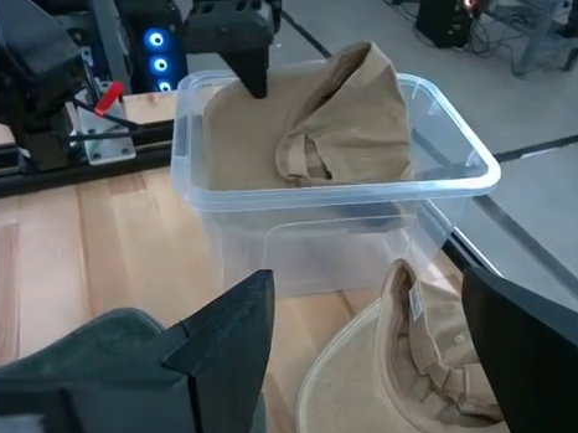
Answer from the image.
Please say distance from gripper finger tip until the bin @ [453, 163]. 0.294 m
